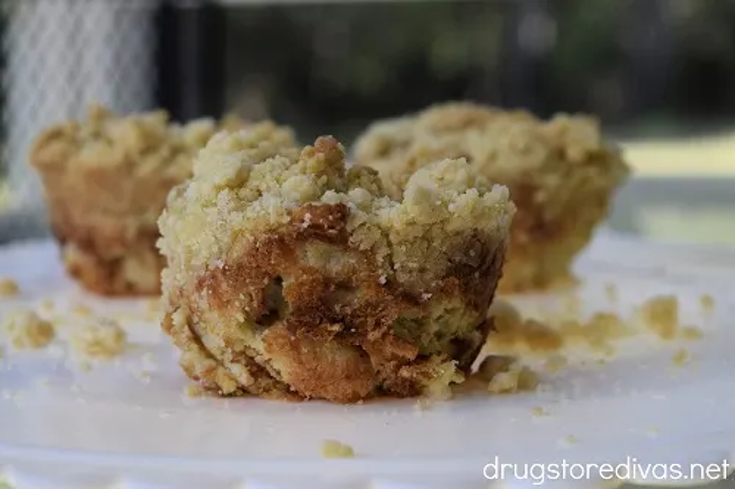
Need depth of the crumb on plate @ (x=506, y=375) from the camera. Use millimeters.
327 mm.
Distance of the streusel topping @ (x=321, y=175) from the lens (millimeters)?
326 mm.
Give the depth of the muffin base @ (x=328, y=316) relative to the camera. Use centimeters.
32.3 cm.
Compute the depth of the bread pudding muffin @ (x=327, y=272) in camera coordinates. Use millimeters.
320 mm.
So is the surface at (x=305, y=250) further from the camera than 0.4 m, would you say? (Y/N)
N.
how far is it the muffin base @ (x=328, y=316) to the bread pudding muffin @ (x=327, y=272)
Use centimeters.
0.9 cm.
